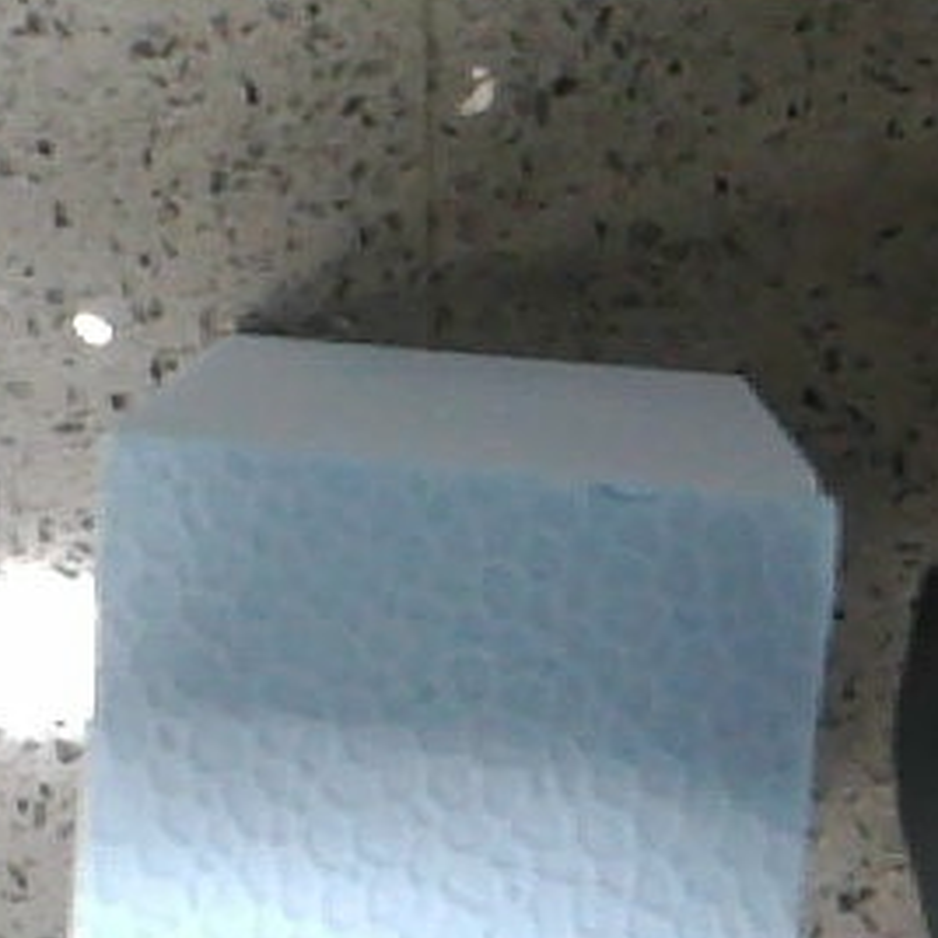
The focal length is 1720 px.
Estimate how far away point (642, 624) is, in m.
0.139
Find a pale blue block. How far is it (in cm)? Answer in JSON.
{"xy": [456, 670], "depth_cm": 14.1}
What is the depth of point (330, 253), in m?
0.199
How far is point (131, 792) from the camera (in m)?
0.143
